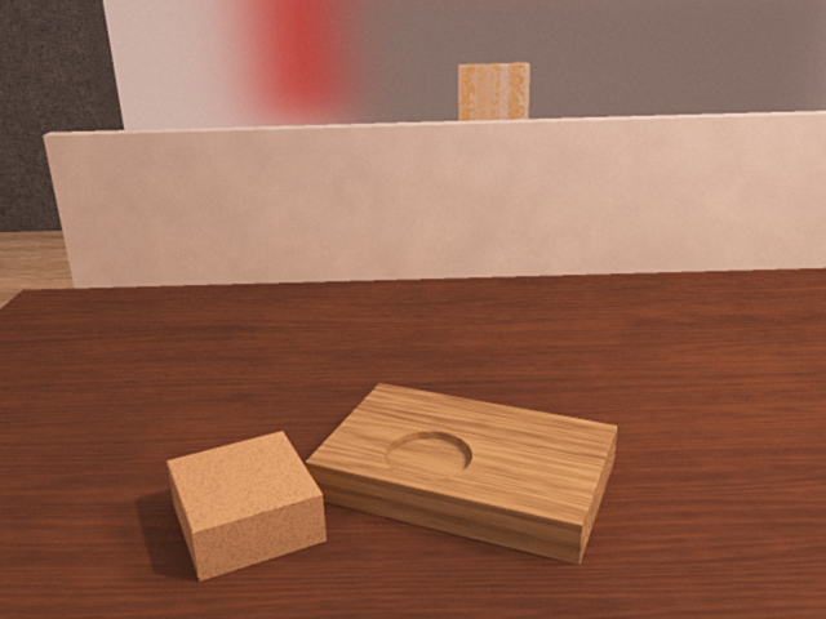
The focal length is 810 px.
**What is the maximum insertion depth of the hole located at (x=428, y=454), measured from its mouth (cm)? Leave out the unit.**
0.6

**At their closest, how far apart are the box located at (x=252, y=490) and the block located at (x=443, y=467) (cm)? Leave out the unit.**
0.4

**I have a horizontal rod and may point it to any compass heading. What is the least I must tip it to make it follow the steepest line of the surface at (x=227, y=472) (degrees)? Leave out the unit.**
0

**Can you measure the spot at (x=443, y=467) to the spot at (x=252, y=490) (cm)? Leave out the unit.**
11.7

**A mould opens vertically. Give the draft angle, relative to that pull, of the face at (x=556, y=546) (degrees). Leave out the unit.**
0

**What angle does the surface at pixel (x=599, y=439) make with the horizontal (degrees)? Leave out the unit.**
0

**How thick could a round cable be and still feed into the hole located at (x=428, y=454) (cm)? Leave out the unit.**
5.4

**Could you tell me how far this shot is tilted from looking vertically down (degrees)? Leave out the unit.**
67

